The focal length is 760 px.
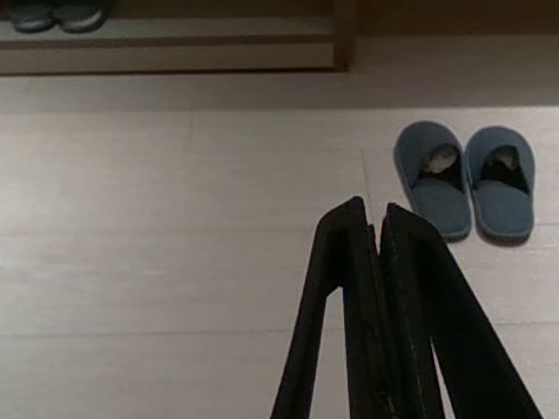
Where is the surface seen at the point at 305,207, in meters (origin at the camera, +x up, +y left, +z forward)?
(0.004, -0.039, 1.138)

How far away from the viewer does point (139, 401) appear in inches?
34.79

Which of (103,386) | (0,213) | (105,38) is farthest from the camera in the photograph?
(105,38)

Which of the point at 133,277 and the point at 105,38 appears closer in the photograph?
the point at 133,277

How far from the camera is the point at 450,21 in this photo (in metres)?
1.589

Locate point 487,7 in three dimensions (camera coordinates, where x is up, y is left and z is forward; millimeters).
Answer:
(437, -451, 1642)

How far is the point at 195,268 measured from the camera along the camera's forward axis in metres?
1.055

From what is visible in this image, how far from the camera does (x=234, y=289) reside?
3.350 feet

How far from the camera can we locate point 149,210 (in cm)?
115.1

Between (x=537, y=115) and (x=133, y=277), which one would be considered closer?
(x=133, y=277)

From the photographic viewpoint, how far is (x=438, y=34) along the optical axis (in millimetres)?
1547

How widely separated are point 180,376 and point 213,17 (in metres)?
0.793

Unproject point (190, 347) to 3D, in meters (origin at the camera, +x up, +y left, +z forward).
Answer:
(-0.173, 0.112, 0.946)

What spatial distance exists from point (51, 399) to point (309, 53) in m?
0.816

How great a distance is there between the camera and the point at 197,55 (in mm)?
1425

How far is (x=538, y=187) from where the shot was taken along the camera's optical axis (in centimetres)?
117.5

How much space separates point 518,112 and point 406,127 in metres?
0.224

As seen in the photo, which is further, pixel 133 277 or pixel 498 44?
pixel 498 44

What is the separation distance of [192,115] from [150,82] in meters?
0.139

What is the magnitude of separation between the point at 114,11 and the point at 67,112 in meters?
0.252

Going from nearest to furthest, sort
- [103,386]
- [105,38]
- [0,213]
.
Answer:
[103,386], [0,213], [105,38]

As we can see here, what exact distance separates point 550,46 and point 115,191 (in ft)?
2.980

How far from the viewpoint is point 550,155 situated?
48.75 inches
